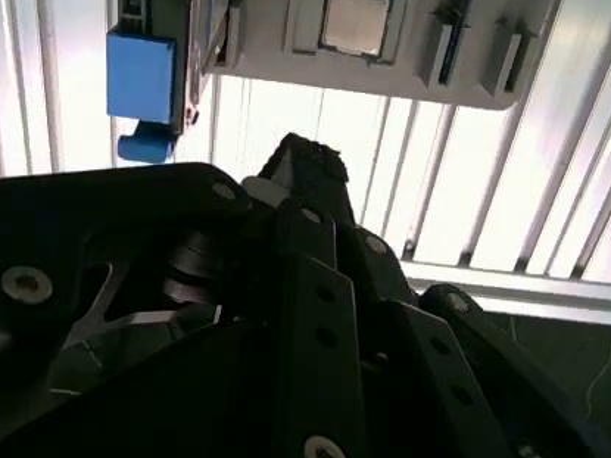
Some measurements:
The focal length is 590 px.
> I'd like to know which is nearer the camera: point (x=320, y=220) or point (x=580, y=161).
point (x=320, y=220)
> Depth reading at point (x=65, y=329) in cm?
7.1 cm
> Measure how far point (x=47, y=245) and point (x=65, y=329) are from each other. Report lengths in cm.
1.3 cm
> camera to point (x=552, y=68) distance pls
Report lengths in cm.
34.1 cm
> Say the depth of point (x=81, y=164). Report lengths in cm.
37.1 cm
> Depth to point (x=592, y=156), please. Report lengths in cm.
37.2 cm
